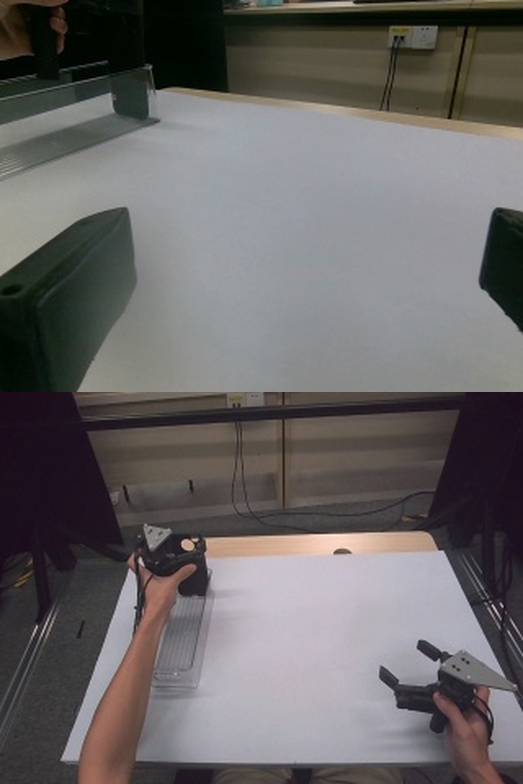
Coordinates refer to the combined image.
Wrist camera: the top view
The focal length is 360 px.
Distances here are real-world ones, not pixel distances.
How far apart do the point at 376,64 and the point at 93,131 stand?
1.31 meters

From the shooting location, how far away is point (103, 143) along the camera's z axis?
1.402 feet

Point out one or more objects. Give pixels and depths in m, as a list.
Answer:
- tray (33,134): 0.363 m

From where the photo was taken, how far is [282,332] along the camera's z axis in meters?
0.17

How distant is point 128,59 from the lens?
0.46 metres

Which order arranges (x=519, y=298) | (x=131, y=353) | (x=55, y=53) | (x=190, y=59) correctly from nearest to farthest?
(x=519, y=298), (x=131, y=353), (x=55, y=53), (x=190, y=59)

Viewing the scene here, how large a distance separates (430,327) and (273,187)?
0.17 metres

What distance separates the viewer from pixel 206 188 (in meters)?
0.31

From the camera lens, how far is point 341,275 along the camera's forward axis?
0.21 m

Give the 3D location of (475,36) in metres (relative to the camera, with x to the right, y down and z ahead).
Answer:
(0.774, -0.578, 1.251)

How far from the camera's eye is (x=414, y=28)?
130.4 centimetres

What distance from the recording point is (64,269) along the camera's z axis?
2.53 inches

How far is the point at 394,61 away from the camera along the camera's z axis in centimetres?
140.5

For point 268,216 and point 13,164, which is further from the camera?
point 13,164

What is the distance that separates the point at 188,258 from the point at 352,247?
10.6cm

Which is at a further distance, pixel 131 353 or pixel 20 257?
pixel 20 257

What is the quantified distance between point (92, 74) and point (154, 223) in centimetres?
31.3

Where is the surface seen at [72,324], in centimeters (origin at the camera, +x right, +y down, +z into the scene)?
(-3.4, 2.3, 6.6)
